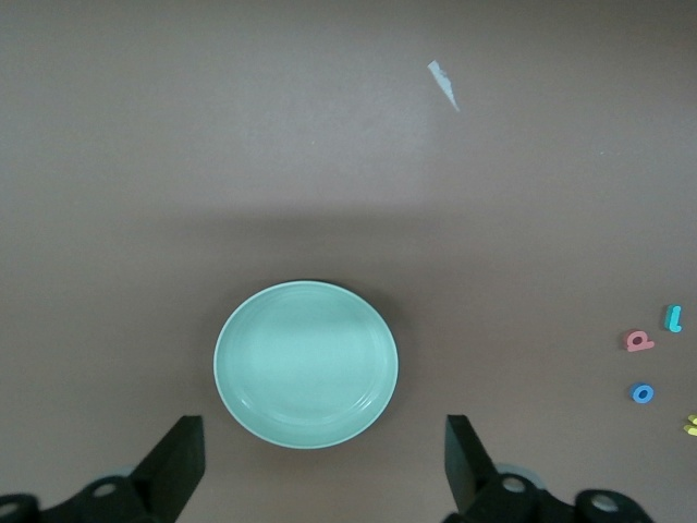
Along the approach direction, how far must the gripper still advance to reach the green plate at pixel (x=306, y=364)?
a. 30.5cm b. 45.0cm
a.
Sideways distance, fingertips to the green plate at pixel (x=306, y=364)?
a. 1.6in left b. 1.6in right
a.
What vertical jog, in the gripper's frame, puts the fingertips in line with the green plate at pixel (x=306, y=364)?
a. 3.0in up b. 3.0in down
b.
